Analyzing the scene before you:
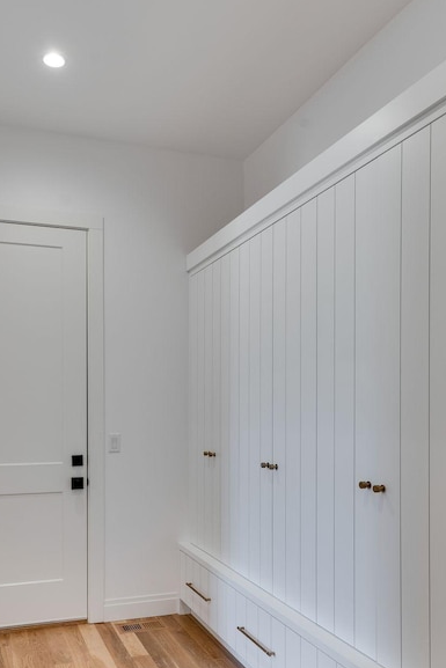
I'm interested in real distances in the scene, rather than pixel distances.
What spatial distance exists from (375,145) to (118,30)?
123 centimetres

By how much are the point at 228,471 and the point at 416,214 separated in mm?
1569

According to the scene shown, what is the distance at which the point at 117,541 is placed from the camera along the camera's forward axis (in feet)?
10.4

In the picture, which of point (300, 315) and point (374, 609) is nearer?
point (374, 609)

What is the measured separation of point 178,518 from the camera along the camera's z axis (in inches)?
132

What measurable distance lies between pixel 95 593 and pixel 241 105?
269cm

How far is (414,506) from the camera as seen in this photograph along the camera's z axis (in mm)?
1667

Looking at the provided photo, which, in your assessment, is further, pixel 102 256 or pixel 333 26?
pixel 102 256

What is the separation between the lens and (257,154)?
11.9 ft

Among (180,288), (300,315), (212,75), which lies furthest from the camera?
(180,288)

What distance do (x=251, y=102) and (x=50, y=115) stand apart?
1027 mm

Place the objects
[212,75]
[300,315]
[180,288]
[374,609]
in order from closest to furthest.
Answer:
[374,609] → [300,315] → [212,75] → [180,288]

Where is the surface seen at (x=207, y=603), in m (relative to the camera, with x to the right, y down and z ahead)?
(-0.07, 1.39, 2.89)

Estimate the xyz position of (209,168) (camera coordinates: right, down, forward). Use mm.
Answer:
(-95, -980, 3717)

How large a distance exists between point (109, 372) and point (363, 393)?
173 cm

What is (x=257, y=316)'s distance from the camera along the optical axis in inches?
104

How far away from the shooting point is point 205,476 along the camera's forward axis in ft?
10.3

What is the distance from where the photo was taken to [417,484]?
1.66m

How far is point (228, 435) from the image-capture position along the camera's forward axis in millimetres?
2878

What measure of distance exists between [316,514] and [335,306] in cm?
75

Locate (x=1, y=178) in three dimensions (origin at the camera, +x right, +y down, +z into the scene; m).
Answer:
(-1.19, -0.82, 3.18)

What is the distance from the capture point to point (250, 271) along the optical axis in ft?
9.01

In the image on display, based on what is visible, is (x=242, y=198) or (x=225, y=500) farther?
(x=242, y=198)
